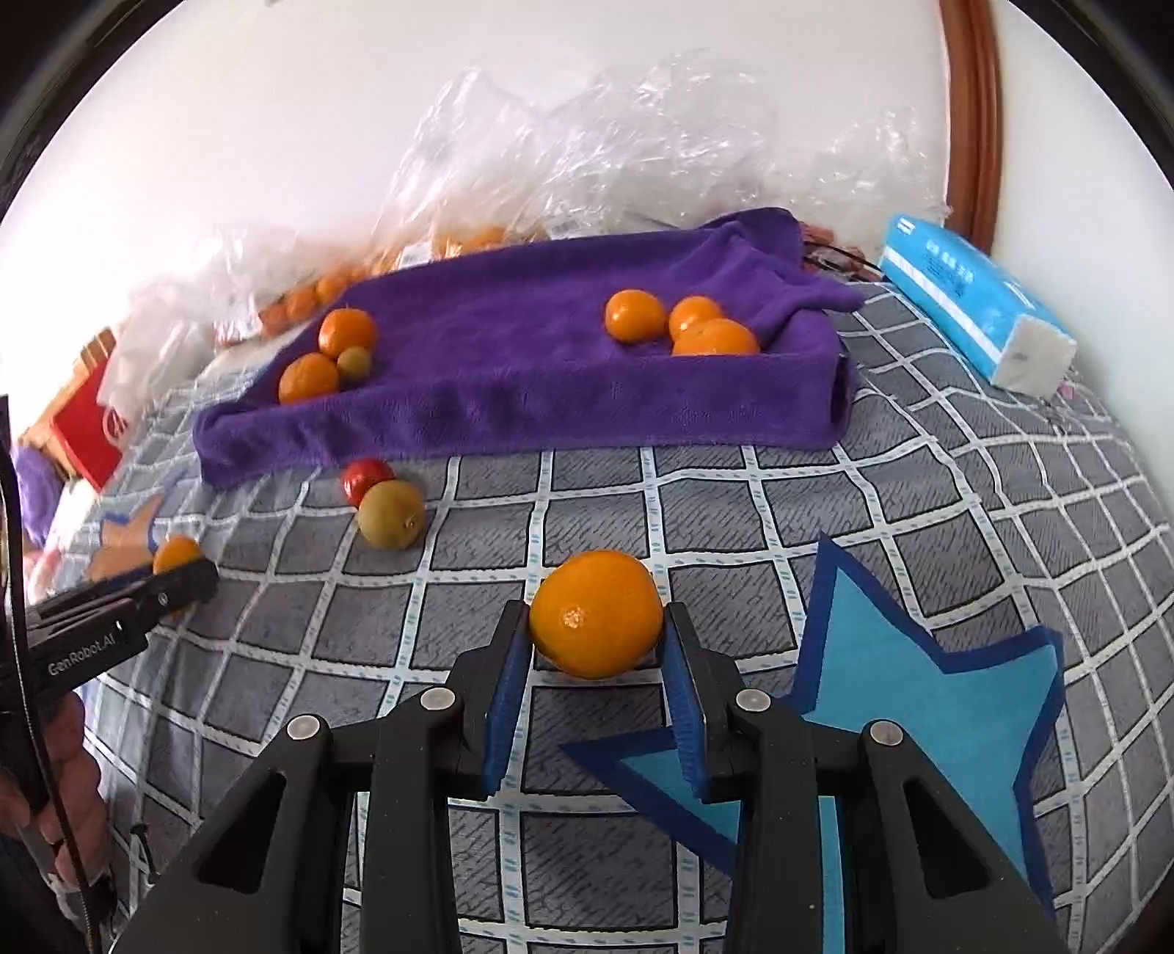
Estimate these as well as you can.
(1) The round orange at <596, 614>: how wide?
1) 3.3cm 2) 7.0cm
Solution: 1)
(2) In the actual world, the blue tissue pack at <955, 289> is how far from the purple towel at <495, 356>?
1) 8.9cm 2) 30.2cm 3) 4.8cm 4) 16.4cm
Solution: 2)
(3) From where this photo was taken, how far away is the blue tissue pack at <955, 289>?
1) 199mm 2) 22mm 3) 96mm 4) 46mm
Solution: 1)
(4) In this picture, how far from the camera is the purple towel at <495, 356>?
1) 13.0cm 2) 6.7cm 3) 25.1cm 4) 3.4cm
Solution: 3)
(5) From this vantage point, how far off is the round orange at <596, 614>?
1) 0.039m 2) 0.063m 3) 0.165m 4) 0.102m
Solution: 4)
